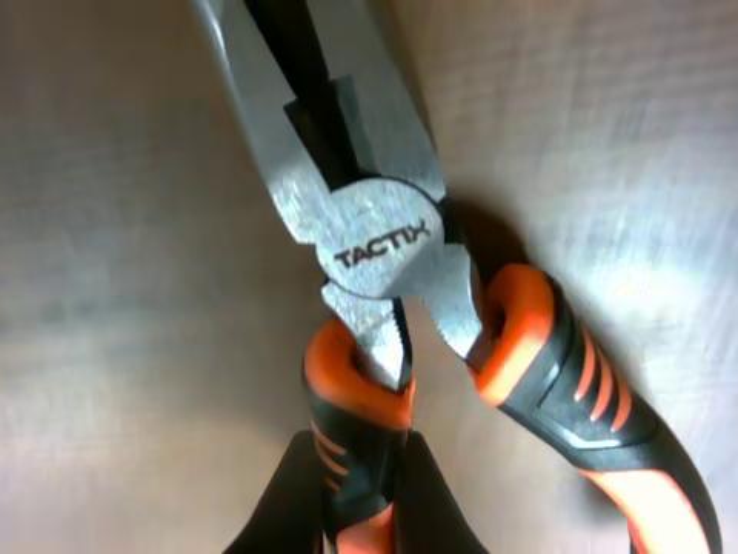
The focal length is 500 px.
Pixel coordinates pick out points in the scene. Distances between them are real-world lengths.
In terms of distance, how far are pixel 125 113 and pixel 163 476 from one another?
83mm

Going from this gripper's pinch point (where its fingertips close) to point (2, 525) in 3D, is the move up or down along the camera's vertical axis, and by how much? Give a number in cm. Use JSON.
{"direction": "down", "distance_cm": 3.1}

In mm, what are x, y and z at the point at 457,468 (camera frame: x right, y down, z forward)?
(19, 41, 106)

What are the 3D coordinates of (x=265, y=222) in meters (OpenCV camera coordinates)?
(-0.016, -0.008, 0.075)

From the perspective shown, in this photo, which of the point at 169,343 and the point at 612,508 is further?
the point at 612,508

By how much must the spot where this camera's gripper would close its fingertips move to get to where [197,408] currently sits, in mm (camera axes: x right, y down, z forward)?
(-31, -8, 4)

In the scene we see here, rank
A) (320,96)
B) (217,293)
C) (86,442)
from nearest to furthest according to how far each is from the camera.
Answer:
(320,96), (217,293), (86,442)

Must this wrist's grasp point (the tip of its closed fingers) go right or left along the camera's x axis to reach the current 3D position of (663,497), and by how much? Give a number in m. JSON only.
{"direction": "right", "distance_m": 0.048}

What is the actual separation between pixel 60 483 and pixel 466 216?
0.113m

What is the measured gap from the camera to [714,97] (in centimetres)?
6.3

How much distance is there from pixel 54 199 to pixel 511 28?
68mm

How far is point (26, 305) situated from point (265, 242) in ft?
0.151

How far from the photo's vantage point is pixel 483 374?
7.1 centimetres

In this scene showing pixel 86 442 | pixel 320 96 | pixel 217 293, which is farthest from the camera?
pixel 86 442

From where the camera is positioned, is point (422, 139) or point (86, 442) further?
point (86, 442)

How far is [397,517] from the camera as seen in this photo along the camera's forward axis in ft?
0.217

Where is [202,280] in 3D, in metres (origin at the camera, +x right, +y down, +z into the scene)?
(-0.027, 0.001, 0.081)

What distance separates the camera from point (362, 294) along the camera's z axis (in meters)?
0.067

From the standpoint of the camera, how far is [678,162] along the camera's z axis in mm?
68

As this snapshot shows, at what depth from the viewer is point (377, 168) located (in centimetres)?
6.2

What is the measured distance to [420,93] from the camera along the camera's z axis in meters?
0.064

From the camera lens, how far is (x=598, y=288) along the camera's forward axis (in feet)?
0.262

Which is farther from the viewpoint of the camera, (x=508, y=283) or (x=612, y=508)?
(x=612, y=508)

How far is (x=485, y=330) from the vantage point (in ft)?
0.231

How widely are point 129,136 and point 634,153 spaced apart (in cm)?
6.9

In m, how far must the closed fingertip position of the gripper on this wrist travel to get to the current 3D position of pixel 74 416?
0.058
